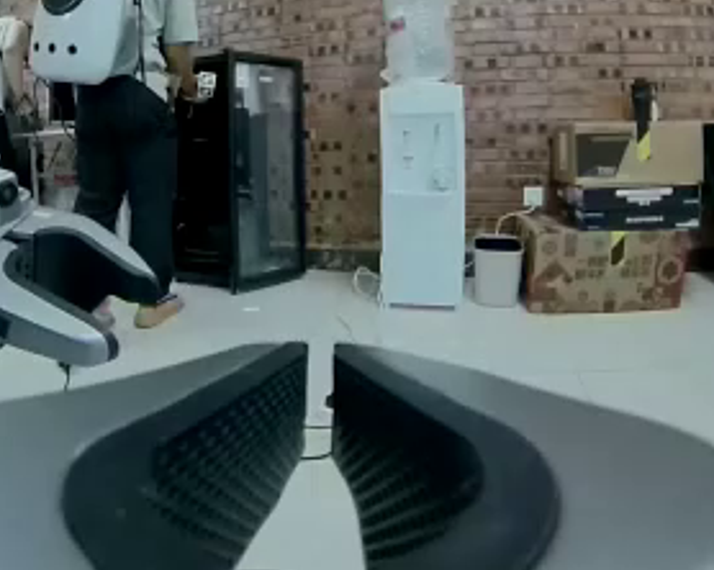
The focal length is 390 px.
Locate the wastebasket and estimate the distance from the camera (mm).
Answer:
(496,273), 1508 mm

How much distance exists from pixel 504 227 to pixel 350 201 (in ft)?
2.46

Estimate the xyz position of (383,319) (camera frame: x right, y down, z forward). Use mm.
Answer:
(100, 131, 1489)

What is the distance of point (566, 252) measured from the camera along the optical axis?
4.501 feet

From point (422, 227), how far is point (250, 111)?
2.967 ft

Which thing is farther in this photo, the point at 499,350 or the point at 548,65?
the point at 548,65

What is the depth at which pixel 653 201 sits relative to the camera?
1.26 m

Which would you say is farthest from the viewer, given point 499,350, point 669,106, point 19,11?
point 19,11

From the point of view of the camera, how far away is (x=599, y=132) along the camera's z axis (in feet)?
4.09

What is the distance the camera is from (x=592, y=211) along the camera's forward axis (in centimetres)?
132.6

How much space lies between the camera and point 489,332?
53.55 inches

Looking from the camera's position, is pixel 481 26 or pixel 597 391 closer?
pixel 597 391

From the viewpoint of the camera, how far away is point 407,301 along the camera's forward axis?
1.56m

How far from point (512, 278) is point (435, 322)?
0.35m

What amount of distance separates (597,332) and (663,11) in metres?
1.51

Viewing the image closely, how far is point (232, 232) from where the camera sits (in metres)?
1.65

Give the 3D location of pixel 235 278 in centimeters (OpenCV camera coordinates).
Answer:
(-53.8, -1.3, 170.0)

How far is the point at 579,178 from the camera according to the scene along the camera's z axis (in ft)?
4.34
